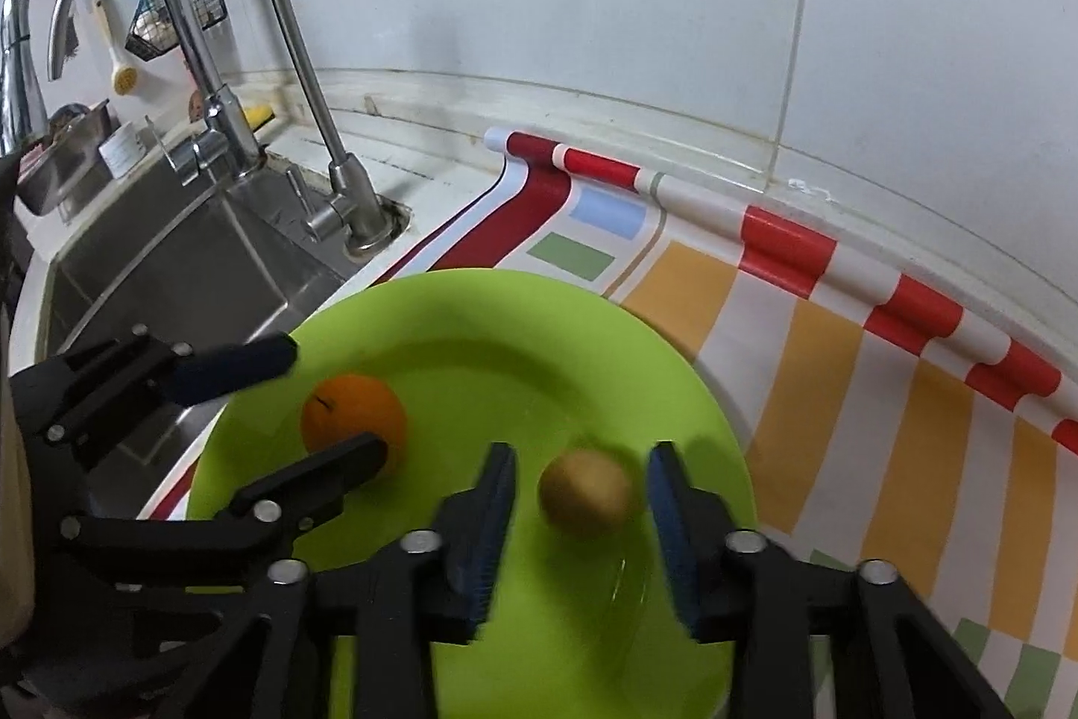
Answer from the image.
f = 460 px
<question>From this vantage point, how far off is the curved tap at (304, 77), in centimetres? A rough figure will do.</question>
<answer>19 centimetres</answer>
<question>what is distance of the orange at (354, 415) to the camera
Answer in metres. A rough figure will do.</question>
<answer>0.14 metres</answer>
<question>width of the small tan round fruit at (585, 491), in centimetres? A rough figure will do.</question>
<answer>3 centimetres</answer>
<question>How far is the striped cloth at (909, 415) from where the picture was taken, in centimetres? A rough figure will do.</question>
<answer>16 centimetres</answer>
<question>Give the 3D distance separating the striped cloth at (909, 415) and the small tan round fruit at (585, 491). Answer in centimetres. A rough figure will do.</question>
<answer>15 centimetres</answer>
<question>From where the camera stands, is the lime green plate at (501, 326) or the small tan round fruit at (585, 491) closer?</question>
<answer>The small tan round fruit</answer>
